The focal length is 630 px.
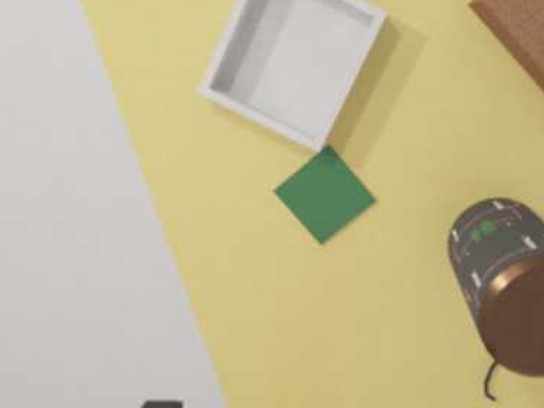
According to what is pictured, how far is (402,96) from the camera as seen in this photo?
1.297 feet

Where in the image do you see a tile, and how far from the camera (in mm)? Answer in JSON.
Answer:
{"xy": [324, 194], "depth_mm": 417}

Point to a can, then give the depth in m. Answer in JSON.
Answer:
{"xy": [527, 289], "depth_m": 0.292}

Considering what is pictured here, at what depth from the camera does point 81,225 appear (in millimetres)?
448

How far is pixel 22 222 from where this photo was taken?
0.453 meters

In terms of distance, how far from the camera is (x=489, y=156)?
1.303 ft

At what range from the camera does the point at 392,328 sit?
1.434 feet

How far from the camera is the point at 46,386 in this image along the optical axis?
19.10 inches

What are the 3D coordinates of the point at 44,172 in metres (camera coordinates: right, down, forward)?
(-0.150, -0.021, 0.441)

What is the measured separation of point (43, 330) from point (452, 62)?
1.117ft

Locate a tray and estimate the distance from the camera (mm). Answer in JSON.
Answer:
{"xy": [291, 50], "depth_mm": 395}

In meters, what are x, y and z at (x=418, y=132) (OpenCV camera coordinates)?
(0.095, -0.046, 0.400)

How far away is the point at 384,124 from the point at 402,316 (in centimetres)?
13.6

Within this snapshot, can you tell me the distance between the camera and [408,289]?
0.428 metres

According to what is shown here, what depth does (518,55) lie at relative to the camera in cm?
35.9
